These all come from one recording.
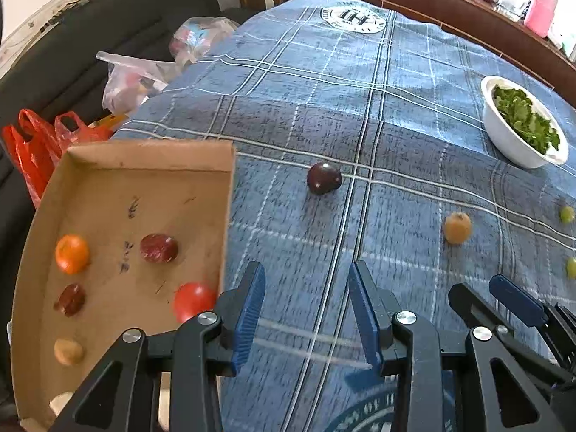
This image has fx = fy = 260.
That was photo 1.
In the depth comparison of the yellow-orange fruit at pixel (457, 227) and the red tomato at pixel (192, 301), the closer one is the red tomato.
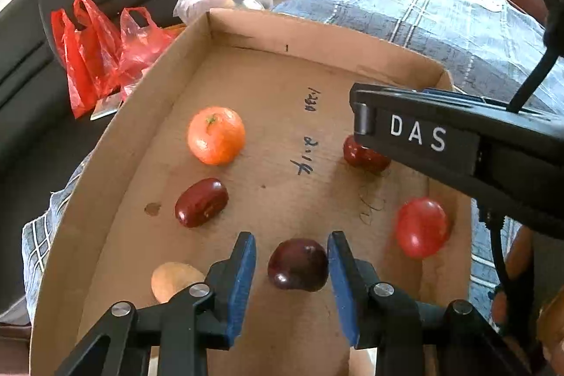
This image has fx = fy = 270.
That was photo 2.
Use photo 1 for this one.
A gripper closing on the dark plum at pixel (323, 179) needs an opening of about 3.0 cm.
